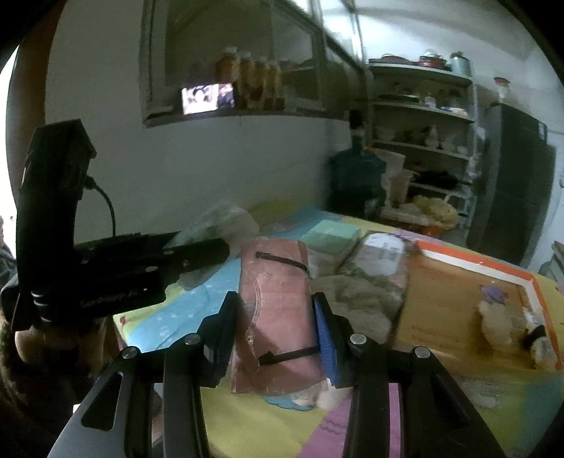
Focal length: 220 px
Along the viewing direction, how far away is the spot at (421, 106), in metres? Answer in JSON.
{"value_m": 1.25}
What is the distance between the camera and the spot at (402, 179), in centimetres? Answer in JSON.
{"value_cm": 120}
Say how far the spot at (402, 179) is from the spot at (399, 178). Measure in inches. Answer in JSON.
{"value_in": 1}
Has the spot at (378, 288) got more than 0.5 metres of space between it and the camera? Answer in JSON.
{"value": false}
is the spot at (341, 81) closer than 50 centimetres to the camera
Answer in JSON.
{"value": false}
